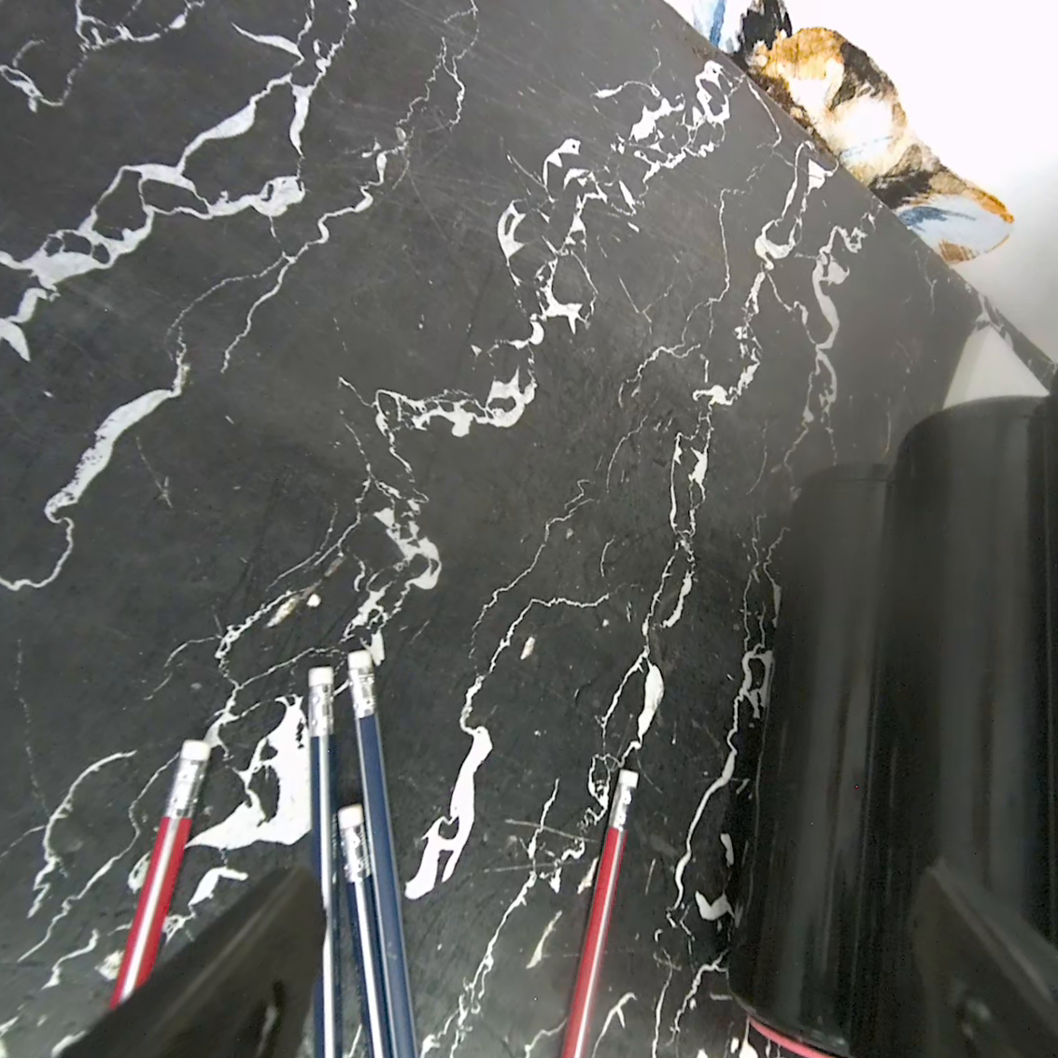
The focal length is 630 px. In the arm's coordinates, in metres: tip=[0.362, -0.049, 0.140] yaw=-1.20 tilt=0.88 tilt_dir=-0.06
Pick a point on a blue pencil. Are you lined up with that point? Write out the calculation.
Blue pencil: pixel (389, 923)
Spot straight below the gripper: (445, 826)
Gap right in the picture ≈ -0.016 m
Gap up in the picture ≈ -0.024 m
Picture right, in the arm's axes = (cos(yaw), sin(yaw)) = (cos(-1.20), sin(-1.20)) = (0.362, -0.932)
Picture up, in the arm's axes = (-sin(yaw), cos(yaw)) = (0.932, 0.362)
Move = gap right · picture right + gap up · picture up = -0.016 · (0.362, -0.932) + (-0.024) · (0.932, 0.362) = (-0.028, 0.006) m
Goal = tip + move = (0.362, -0.049) + (-0.028, 0.006) = (0.334, -0.043) m
Distance to move = √((-0.028)² + 0.006²) = 0.029 m
Lined up (within 0.02 m)? 0.029 ≥ 0.02, so no
